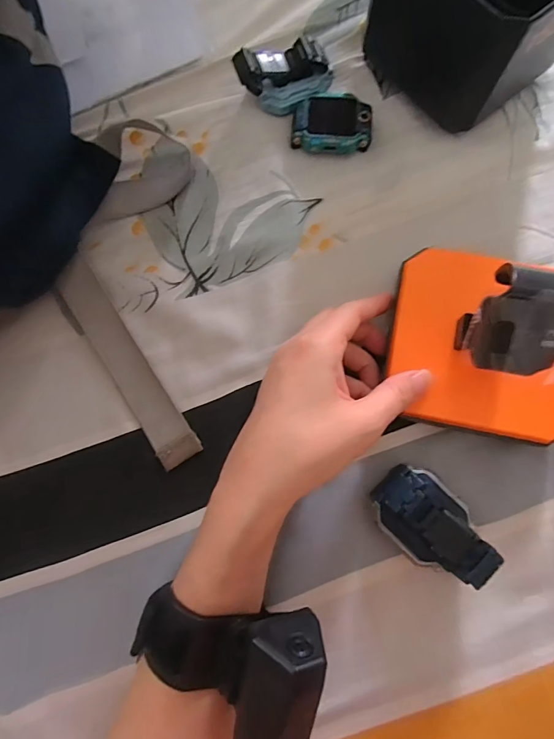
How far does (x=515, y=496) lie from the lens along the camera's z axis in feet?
0.808

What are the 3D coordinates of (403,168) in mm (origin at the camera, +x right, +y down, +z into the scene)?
(86, -136, 288)

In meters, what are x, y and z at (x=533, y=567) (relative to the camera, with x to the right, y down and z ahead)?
(0.140, 0.108, 0.232)

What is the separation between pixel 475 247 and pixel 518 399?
10.5cm

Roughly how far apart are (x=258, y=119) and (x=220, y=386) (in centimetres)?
19.4

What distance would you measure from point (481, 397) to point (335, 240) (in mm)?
134

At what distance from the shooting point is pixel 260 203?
28.8 centimetres

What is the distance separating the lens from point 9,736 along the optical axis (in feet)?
0.771

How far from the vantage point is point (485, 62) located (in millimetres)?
246

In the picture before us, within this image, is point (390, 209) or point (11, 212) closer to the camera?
point (11, 212)

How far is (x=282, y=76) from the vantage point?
0.956ft

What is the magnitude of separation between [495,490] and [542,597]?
2.24 inches

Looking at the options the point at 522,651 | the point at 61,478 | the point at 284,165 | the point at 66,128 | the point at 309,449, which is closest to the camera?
the point at 309,449

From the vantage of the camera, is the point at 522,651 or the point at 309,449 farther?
the point at 522,651

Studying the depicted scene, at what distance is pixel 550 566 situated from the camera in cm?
23.0

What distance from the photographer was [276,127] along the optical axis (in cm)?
30.1

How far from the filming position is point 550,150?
29.0 centimetres

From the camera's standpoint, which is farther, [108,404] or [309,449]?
[108,404]

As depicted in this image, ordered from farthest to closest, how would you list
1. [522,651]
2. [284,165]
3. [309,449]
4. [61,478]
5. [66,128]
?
1. [61,478]
2. [284,165]
3. [66,128]
4. [522,651]
5. [309,449]

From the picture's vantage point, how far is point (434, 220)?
277mm

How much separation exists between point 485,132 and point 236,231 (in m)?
0.183

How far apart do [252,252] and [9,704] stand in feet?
0.984

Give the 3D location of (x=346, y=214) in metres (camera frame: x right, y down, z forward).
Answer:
(0.047, -0.105, 0.287)
